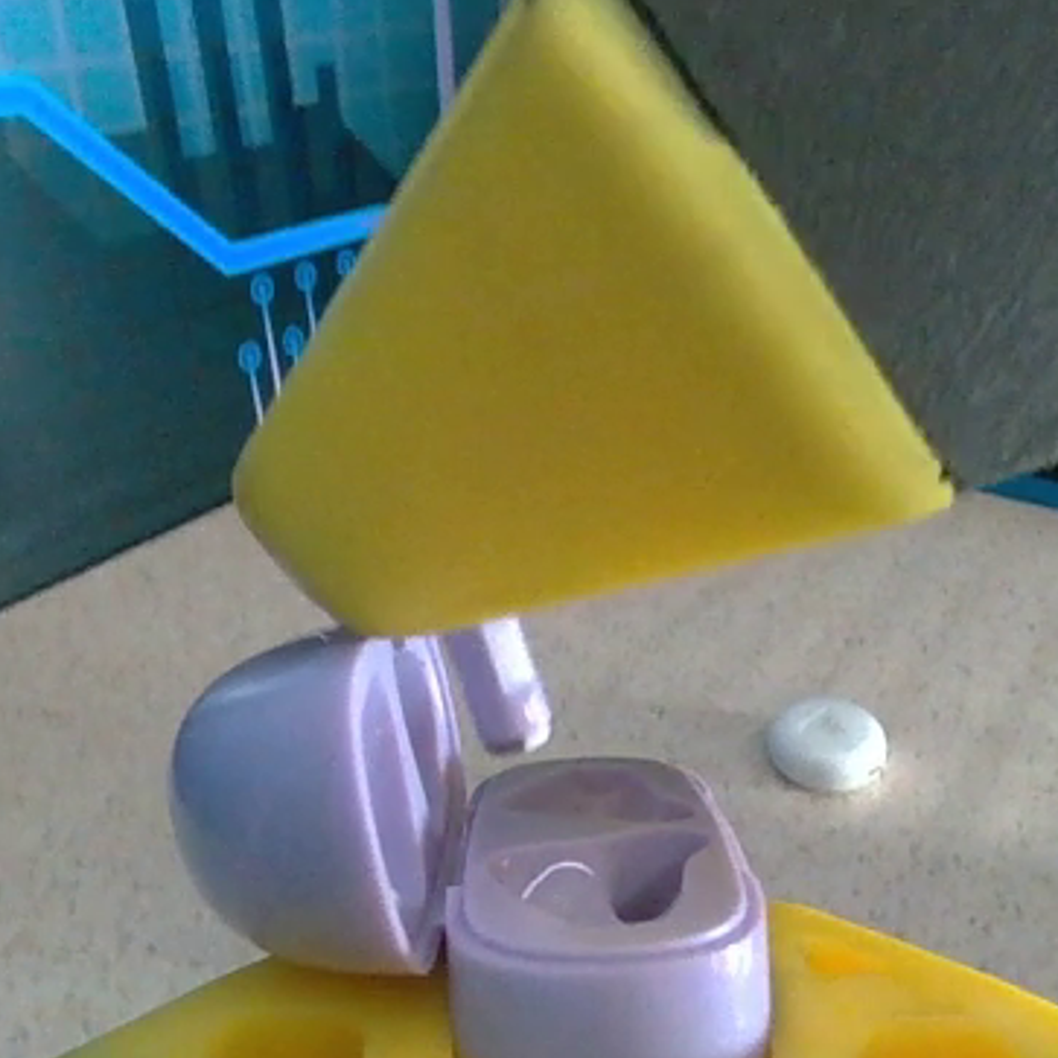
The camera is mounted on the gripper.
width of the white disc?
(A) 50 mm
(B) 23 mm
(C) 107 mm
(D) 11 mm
(A)
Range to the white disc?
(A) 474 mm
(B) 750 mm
(A)
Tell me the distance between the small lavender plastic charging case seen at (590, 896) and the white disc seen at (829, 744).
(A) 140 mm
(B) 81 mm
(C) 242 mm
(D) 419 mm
(D)
